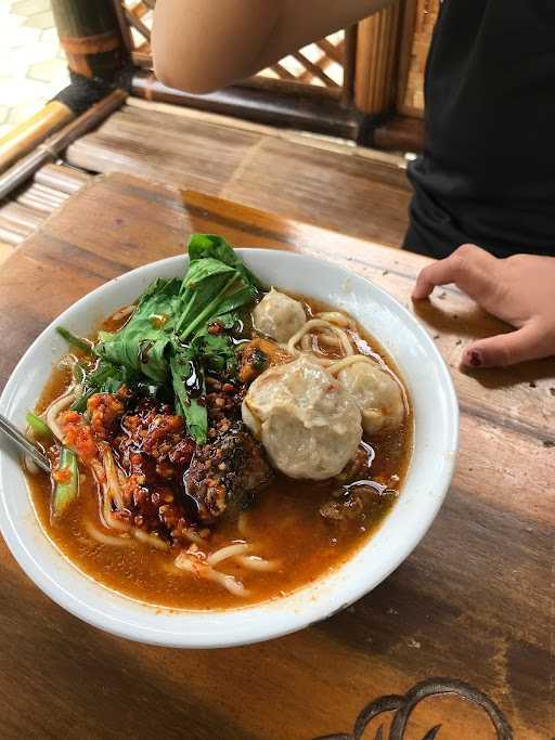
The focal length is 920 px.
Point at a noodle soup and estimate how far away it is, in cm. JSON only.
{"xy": [232, 468], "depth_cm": 36.7}
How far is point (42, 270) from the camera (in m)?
0.488
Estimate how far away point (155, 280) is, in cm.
43.2
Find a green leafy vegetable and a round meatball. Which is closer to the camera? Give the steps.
Green leafy vegetable: pixel (178, 334), depth ≈ 41.1 cm
Round meatball: pixel (304, 419), depth ≈ 36.2 cm
Depths: 36.2 < 41.1
Answer: round meatball
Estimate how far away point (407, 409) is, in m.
0.392
